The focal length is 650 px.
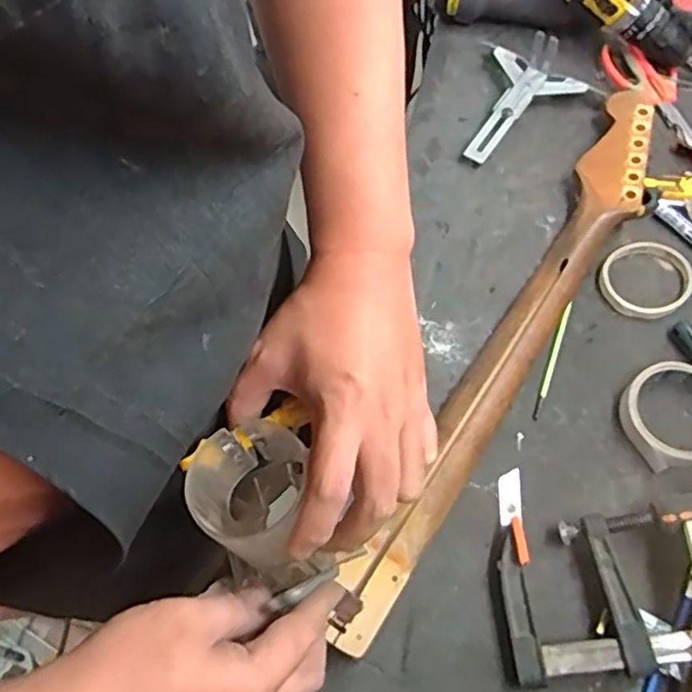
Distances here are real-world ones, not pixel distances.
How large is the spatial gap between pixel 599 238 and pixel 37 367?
0.604 metres

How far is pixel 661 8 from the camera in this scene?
0.738 metres

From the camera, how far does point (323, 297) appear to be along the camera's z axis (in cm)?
36.8

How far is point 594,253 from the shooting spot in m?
0.670

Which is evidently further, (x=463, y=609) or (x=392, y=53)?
(x=463, y=609)

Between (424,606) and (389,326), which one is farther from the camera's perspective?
(424,606)

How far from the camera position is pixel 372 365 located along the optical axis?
0.357 meters

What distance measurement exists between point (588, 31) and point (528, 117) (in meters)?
0.139

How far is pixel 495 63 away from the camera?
2.562 ft

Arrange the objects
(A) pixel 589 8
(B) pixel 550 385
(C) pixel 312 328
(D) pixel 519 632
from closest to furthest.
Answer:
1. (C) pixel 312 328
2. (D) pixel 519 632
3. (B) pixel 550 385
4. (A) pixel 589 8

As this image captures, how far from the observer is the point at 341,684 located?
1.652 feet

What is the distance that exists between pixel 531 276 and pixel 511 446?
17.5 cm

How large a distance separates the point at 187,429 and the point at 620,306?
501 millimetres

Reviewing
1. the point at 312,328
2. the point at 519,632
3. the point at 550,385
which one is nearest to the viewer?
the point at 312,328

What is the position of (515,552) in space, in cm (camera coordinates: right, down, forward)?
(13.7, 16.7, 52.6)

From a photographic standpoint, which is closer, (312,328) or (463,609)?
(312,328)

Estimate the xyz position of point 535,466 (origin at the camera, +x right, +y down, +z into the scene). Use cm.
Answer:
(16.8, 10.7, 57.8)

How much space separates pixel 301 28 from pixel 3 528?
29.9 centimetres

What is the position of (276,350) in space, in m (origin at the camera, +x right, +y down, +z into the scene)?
(-0.039, 0.002, 0.369)

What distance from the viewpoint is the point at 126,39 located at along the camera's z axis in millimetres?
158

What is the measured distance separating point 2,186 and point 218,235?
10.2 cm

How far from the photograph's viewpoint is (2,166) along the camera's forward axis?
194 millimetres

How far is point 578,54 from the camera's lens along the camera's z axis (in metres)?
0.806
